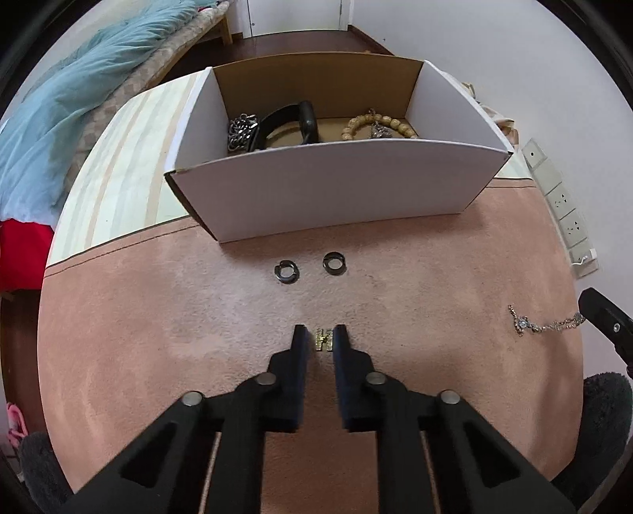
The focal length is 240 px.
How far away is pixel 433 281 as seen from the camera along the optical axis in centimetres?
14.3

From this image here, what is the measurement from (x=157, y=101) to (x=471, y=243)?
408mm

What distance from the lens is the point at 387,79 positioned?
0.504 feet

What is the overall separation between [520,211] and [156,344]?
318 mm

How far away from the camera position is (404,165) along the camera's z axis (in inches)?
4.11

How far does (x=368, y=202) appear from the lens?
0.435 ft

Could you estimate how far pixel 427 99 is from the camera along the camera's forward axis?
6.00 inches

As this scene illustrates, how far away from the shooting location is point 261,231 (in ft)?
0.471

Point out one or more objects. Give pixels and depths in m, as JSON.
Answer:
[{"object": "white box", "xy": [317, 198], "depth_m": 0.121}, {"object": "pink mat", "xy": [158, 316], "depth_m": 0.130}]

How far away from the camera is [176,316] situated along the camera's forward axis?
0.131 m

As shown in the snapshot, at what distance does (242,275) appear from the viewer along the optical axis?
141mm

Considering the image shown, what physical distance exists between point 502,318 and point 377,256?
10.5 centimetres

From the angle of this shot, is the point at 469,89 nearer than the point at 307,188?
No

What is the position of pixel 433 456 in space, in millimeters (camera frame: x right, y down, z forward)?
(38, 62, 55)

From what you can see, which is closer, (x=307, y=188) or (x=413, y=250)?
(x=307, y=188)

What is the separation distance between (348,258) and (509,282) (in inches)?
5.11

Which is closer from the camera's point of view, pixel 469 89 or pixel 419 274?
pixel 419 274

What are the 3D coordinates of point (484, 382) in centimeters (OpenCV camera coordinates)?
(11.0, 7.5, 12.0)
